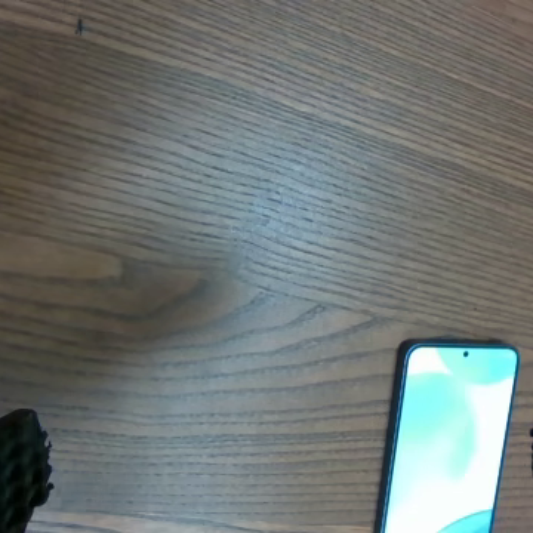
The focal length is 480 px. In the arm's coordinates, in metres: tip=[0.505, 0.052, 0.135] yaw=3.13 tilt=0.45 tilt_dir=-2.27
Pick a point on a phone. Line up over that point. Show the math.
Phone: pixel (455, 378)
Spot straight below the gripper: (188, 306)
Offset right in the image ≈ 0.144 m
Offset up in the image ≈ -0.045 m
Image right, in the arm's axes = (cos(yaw), sin(yaw)) = (cos(3.13), sin(3.13)) = (-1.000, 0.012)
Image up, in the arm's axes = (-sin(yaw), cos(yaw)) = (-0.012, -1.000)
Move = offset right · image right + offset up · image up = 0.144 · (-1.000, 0.012) + (-0.045) · (-0.012, -1.000) = (-0.143, 0.047) m
Target = tip + move = (0.505, 0.052) + (-0.143, 0.047) = (0.362, 0.099) m
Distance to move = √((-0.143)² + 0.047²) = 0.151 m
Lined up before the move (within 0.02 m)? 0.151 ≥ 0.02, so no
